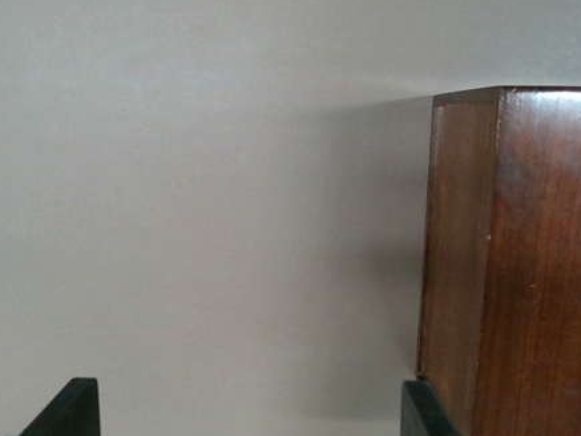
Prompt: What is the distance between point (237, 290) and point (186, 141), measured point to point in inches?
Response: 7.5

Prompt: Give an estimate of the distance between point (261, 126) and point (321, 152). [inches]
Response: 3.0

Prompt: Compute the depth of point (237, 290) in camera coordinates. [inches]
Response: 24.9

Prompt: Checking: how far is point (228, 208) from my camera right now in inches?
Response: 24.2

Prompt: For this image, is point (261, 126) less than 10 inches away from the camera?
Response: nope

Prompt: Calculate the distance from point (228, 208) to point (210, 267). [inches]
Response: 3.1

